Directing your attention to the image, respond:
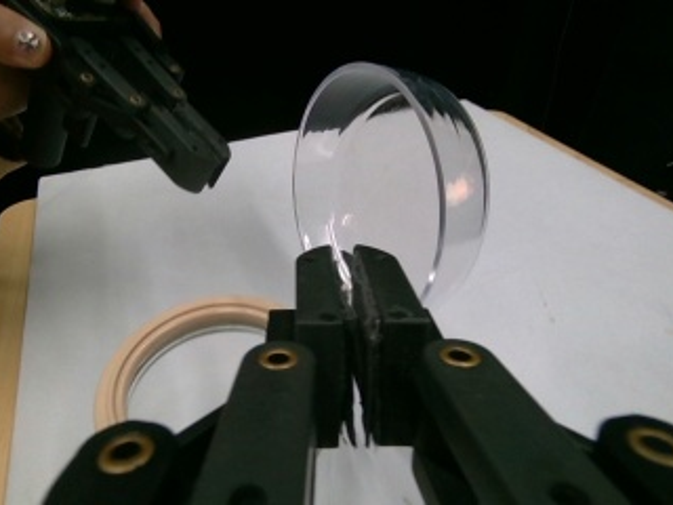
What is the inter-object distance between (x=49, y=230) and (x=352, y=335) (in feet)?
1.210

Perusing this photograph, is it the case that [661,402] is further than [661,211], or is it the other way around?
[661,211]

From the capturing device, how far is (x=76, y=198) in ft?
1.299

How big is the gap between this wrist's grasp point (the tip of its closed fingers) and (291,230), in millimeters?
259

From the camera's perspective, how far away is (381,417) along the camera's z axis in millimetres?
75

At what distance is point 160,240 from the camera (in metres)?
0.353

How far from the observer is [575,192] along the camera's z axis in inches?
16.49

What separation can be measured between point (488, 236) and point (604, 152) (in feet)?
3.477

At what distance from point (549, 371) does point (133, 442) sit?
0.263 meters

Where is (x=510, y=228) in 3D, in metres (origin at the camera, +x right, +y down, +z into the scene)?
(0.138, -0.019, 0.375)

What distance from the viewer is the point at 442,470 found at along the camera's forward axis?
0.209 feet

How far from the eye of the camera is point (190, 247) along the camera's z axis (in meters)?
0.348

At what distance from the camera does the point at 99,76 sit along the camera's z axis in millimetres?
195

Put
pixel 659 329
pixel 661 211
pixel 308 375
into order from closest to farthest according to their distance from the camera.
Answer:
pixel 308 375
pixel 659 329
pixel 661 211

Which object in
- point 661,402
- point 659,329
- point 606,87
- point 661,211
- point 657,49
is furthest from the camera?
point 606,87

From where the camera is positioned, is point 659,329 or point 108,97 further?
point 659,329

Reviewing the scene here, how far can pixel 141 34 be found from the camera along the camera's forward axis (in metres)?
0.231

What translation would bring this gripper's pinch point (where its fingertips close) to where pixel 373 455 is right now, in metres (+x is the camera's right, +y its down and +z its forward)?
(0.017, 0.094, 0.114)

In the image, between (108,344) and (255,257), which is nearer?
(108,344)

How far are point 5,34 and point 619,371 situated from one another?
0.350 metres

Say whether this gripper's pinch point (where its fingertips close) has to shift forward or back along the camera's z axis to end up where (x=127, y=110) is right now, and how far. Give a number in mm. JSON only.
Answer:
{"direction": "forward", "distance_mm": 84}

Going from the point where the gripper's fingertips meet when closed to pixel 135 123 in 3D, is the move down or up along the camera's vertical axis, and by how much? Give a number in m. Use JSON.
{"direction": "up", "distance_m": 0.065}

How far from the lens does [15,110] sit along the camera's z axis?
245mm

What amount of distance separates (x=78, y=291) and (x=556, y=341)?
0.315 m

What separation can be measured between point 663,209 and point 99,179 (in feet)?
1.644

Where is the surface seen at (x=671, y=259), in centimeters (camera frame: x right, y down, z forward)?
(24.4, 0.5, 35.0)

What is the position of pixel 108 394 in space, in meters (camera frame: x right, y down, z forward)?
(-0.075, 0.046, 0.144)
